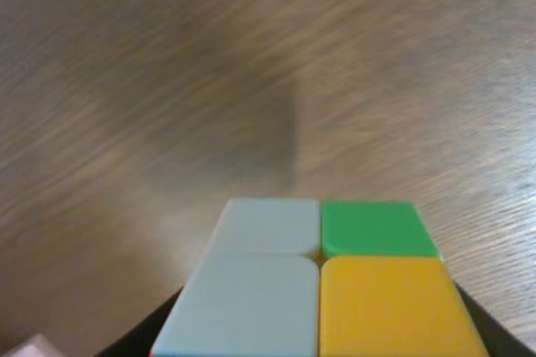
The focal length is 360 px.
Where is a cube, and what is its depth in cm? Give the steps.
Pixel: (394, 312)
Edge pixels: (321, 306), (463, 306)
Size in pixels = 463 - 321 = 142 px
True size ≈ 2.5 cm
Depth = focal length * true size / size in pixels = 360 * 2.5 / 142 = 6.3 cm
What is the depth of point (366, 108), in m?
0.138
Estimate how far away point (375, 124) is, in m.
0.140
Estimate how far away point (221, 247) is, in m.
0.076
